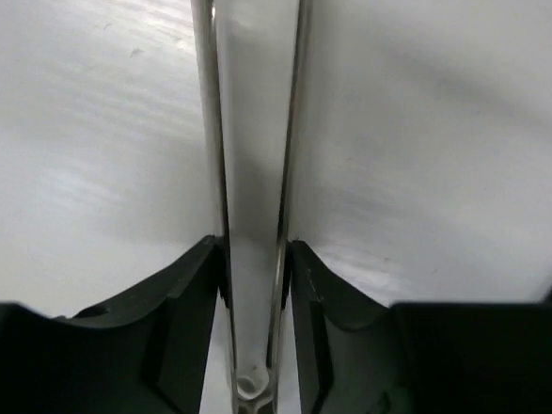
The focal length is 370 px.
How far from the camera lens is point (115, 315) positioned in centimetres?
7.1

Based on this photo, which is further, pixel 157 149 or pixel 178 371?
pixel 157 149

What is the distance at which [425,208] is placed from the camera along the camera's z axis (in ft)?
0.49

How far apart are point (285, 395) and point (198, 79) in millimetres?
150

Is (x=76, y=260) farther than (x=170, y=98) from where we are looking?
Yes

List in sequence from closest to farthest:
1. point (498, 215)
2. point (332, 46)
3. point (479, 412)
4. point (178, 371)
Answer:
point (479, 412), point (178, 371), point (332, 46), point (498, 215)

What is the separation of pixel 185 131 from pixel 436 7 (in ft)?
0.32

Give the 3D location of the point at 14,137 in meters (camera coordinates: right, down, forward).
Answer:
(-0.099, -0.026, 0.135)

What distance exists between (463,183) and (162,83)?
0.395 ft

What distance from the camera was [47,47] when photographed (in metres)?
0.12

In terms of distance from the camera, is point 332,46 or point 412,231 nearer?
point 332,46

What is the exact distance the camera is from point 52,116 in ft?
0.44

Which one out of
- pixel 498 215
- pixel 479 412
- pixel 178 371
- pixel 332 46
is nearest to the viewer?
pixel 479 412

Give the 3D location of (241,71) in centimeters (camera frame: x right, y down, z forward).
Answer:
(-1.2, -4.8, 12.9)

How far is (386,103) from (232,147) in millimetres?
58

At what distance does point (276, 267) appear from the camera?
0.506ft

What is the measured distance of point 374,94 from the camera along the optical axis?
0.437 ft

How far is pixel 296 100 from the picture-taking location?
133 mm

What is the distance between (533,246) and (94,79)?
18.6 cm

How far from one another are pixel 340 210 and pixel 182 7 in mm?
93

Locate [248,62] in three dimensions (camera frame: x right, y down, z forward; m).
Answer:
(-0.010, -0.050, 0.128)

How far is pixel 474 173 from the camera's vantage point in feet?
0.47

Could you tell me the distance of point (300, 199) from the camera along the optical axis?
0.15 metres
